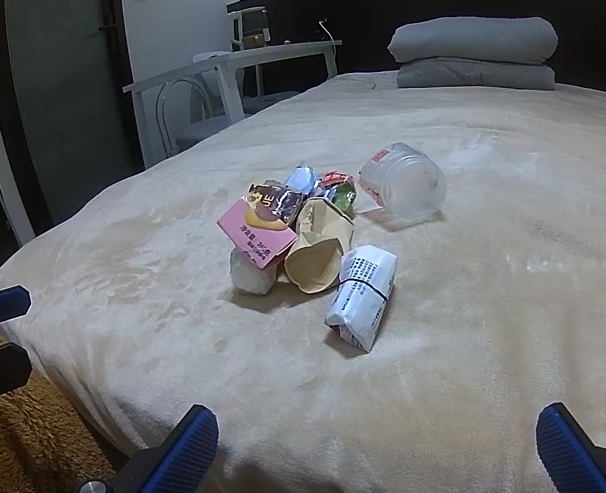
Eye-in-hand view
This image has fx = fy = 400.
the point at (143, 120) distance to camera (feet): 5.1
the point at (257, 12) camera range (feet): 5.6
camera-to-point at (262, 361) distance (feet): 0.9
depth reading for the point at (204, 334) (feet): 1.1
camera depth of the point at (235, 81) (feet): 4.3
